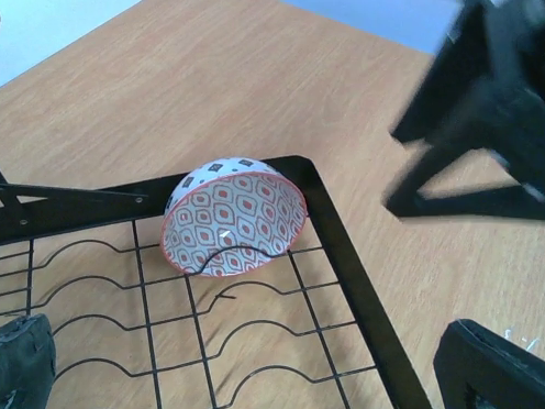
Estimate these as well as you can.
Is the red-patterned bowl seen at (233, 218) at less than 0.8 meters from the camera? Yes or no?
yes

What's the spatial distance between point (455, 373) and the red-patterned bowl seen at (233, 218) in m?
My estimate is 0.307 meters.

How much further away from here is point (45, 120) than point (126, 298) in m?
It's 0.118 meters deeper.

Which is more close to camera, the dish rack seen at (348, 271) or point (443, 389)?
That would be point (443, 389).

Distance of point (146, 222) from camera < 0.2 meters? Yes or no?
no

